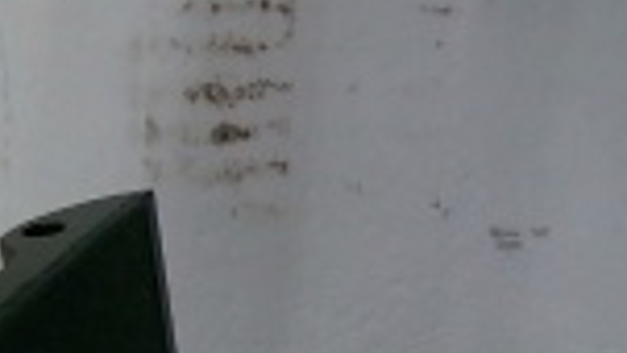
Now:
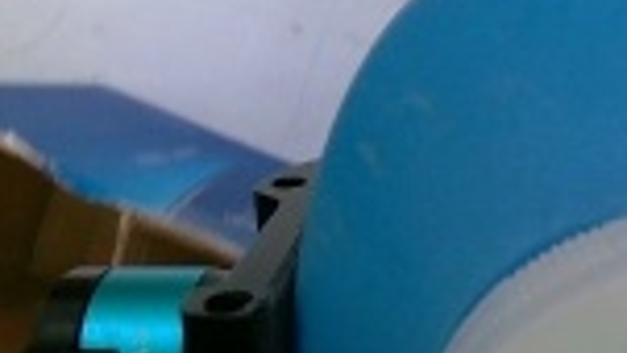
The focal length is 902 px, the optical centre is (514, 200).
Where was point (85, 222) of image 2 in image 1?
out of view
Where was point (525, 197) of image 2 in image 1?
moved
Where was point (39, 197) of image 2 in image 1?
out of view
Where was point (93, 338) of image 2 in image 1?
on the gripper
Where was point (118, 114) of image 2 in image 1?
out of view
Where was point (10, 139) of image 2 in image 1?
out of view
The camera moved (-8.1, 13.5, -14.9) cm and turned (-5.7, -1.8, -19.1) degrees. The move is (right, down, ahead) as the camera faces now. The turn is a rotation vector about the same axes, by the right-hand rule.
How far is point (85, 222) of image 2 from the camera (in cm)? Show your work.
Same point in image 1: out of view, so can't triangulate
Depth by eye ≈ 42.3 cm
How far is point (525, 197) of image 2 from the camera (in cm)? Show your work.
Same point in image 1: it moved, so can't triangulate
Depth by eye ≈ 7.7 cm
